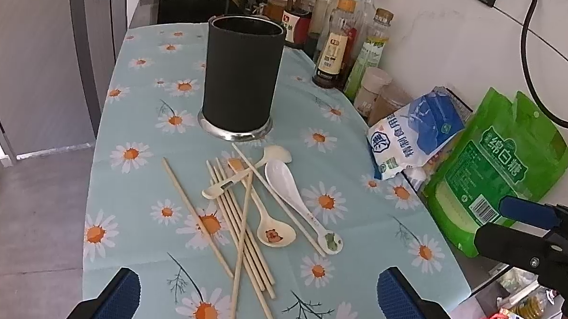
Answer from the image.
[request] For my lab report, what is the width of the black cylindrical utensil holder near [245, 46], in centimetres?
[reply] 9.9 cm
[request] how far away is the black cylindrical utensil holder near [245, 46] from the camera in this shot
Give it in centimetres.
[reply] 33.1 cm
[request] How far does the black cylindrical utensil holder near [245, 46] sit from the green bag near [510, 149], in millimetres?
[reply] 369 mm
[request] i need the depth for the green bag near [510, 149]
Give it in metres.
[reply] 0.279 m
